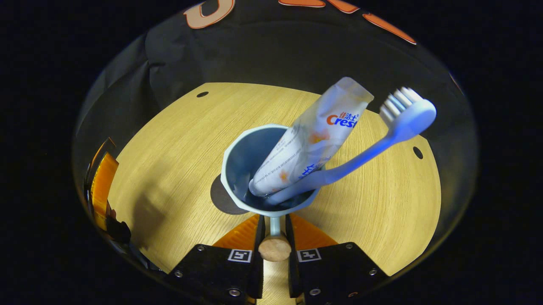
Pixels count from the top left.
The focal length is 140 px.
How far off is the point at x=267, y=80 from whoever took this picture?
450 millimeters
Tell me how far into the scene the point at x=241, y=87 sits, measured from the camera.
438 millimeters
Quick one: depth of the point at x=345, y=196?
196 millimeters
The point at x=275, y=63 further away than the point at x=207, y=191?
Yes
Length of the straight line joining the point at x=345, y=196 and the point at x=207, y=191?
233 millimeters
